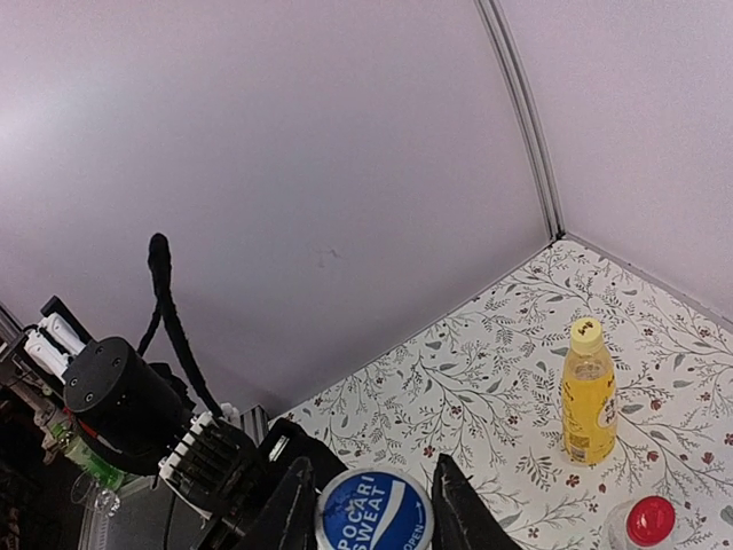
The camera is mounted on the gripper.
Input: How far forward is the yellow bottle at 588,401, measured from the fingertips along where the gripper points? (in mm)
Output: Approximately 174 millimeters
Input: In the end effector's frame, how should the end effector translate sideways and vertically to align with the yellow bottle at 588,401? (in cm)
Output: 21.0 centimeters right, then 16.0 centimeters down
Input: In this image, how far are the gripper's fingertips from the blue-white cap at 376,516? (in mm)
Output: Approximately 15 millimeters
